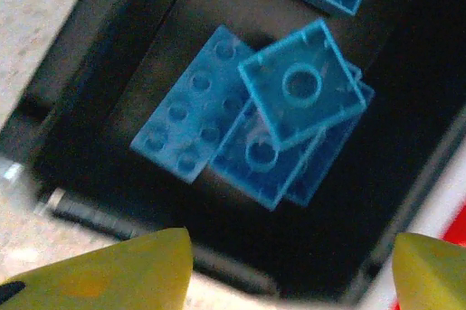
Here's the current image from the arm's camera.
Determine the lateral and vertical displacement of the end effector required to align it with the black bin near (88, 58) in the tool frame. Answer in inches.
left 2.0 in, then up 1.9 in
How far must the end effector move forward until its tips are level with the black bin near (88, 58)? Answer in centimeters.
1.6 cm
